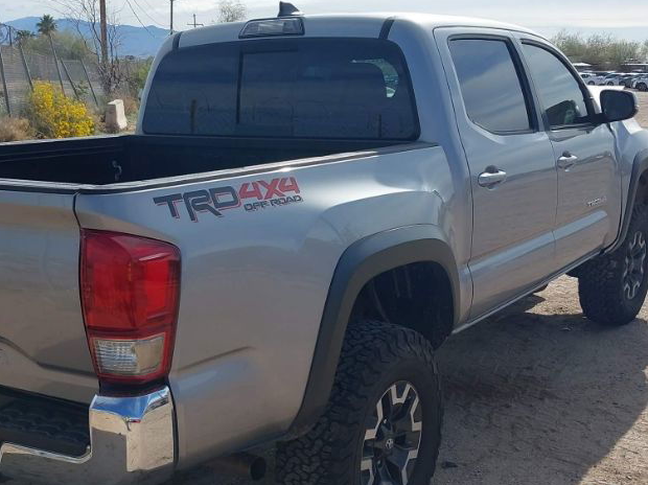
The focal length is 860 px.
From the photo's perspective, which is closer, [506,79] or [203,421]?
[203,421]

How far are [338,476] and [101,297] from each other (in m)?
1.14

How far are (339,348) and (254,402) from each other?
401mm

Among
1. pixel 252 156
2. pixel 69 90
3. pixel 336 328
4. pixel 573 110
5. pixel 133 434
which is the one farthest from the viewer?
pixel 69 90

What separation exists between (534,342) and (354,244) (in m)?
3.14

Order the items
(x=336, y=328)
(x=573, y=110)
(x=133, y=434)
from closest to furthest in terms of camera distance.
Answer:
(x=133, y=434) < (x=336, y=328) < (x=573, y=110)

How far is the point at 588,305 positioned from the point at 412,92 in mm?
2743

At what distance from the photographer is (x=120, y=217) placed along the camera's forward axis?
2255 millimetres

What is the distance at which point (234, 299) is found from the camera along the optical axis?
99.0 inches

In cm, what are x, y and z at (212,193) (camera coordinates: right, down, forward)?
(-33, -14, 252)

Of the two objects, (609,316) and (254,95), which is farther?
(609,316)

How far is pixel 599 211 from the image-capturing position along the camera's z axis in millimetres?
5227

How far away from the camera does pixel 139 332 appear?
2.29m

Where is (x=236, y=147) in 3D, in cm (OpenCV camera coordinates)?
(-43, -46, 419)

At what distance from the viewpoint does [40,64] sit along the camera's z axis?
2149 centimetres

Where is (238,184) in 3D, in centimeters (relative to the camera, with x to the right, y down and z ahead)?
(-26, -18, 261)

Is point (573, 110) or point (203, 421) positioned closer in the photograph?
point (203, 421)

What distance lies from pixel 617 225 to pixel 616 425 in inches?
60.1

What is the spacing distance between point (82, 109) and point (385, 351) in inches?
527

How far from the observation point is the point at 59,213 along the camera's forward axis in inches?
90.5

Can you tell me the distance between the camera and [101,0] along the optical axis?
29870 mm

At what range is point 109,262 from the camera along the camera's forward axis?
7.41 feet

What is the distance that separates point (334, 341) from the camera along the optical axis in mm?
2872
